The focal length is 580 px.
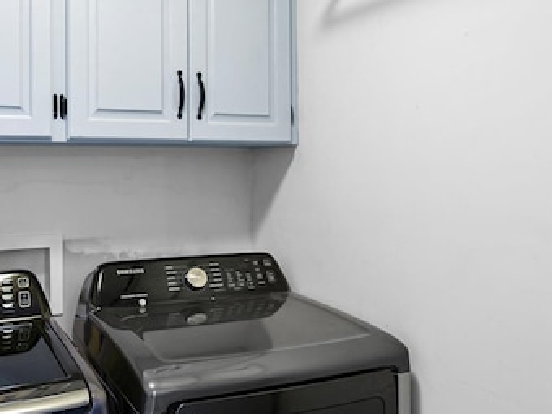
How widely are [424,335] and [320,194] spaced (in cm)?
56

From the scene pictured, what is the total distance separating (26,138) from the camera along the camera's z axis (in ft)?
5.13

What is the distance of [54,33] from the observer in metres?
1.57

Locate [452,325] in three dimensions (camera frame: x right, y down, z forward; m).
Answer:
(0.42, 0.28, 1.50)

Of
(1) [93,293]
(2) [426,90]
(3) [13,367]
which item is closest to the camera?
(3) [13,367]

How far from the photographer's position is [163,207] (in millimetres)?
2169

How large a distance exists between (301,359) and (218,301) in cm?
56

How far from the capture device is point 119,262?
6.21 feet

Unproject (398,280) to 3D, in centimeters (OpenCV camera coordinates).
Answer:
(32, 19, 165)

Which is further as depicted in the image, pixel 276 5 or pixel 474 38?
pixel 276 5

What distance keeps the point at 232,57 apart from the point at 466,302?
1.02 meters

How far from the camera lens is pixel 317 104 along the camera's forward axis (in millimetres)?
1928

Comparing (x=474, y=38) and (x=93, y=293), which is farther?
(x=93, y=293)

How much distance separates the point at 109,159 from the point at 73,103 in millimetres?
457

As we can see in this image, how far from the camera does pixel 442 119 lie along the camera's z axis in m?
1.48

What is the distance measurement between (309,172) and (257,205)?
405 mm

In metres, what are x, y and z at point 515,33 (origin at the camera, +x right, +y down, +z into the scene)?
(0.51, -0.37, 1.28)

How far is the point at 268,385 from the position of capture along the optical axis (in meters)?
1.40

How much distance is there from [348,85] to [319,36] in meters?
0.23

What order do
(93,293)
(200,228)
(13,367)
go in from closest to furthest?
1. (13,367)
2. (93,293)
3. (200,228)

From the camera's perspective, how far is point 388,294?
169cm

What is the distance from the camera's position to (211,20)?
184 centimetres
